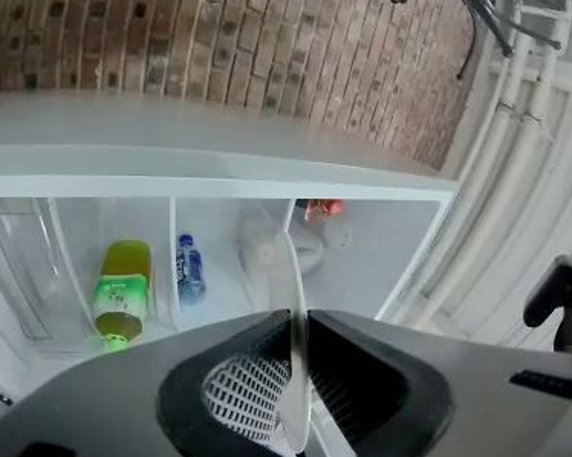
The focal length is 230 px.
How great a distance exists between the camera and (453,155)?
120.6 centimetres

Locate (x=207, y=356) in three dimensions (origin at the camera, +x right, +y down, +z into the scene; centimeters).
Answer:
(-2.7, 4.4, 7.3)

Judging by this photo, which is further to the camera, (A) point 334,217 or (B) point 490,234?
(B) point 490,234

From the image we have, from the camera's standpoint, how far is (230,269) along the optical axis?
68.3 centimetres

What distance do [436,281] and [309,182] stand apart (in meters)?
1.791

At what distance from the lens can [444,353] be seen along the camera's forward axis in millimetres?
64

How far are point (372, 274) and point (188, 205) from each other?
0.511 m

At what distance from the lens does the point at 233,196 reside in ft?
0.630

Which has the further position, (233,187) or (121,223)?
(121,223)

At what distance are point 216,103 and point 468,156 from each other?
1.368 m

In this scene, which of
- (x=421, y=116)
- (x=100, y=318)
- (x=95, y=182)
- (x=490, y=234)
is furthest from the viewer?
(x=490, y=234)

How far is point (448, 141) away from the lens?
1181mm

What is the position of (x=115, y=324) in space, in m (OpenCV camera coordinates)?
(-0.309, 0.182, 0.364)

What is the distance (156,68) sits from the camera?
494 millimetres

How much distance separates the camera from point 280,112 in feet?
2.305

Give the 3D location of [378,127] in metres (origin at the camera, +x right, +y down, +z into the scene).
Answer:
(0.401, -0.435, 0.893)

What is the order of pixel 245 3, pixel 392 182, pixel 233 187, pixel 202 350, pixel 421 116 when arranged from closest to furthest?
pixel 202 350 < pixel 233 187 < pixel 392 182 < pixel 245 3 < pixel 421 116

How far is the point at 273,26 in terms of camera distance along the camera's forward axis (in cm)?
53.3

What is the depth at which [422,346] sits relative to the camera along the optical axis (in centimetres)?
7.1

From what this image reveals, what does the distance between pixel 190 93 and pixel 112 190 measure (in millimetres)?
572

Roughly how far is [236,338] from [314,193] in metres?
0.167

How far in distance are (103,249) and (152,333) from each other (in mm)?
240

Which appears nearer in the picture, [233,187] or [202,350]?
[202,350]
